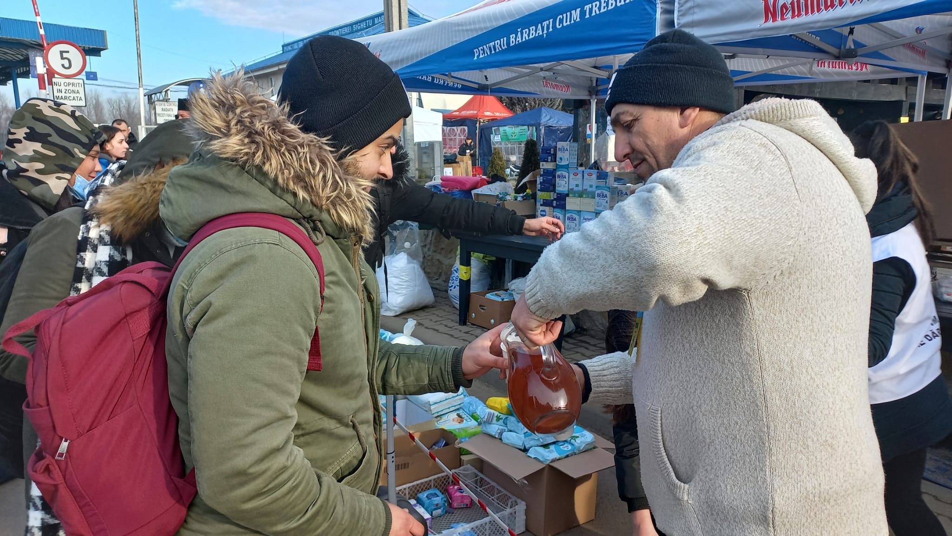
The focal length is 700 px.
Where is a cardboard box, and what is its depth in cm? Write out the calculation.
Position in the image: (420, 459)
Opposite edges: (380, 477), (455, 444)
Size in pixels = sqrt((455 - 380)**2 + (477 - 444)**2) = 82 px
Physical size ~ 28.2 cm
Distance from the camera = focal length * physical size / size in pixels = 700 * 28.2 / 82 = 240.7 cm
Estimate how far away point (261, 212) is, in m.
1.072
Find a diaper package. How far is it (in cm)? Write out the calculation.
Position in the image: (564, 446)
Opposite edges: (530, 457), (594, 437)
Size in pixels = sqrt((594 - 530)**2 + (457 - 437)**2) = 67 px
Physical size ~ 21.6 cm
Distance from the camera = focal length * physical size / size in pixels = 700 * 21.6 / 67 = 225.7 cm
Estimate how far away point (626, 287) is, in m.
1.031
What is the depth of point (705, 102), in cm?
127.2
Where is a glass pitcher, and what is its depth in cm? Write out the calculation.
Position in the image: (541, 387)
Opposite edges: (508, 325), (567, 437)
Size in pixels = sqrt((567 - 508)**2 + (437 - 325)**2) = 127 px
Physical size ~ 26.2 cm
Distance from the camera = focal length * physical size / size in pixels = 700 * 26.2 / 127 = 144.4 cm
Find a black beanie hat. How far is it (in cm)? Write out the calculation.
Position in the image: (343, 92)
Opposite edges: (287, 63), (396, 121)
Size in pixels = sqrt((396 - 287)**2 + (121 - 63)**2) = 123 px
Physical size ~ 21.1 cm
Distance from the camera = focal length * physical size / size in pixels = 700 * 21.1 / 123 = 120.1 cm
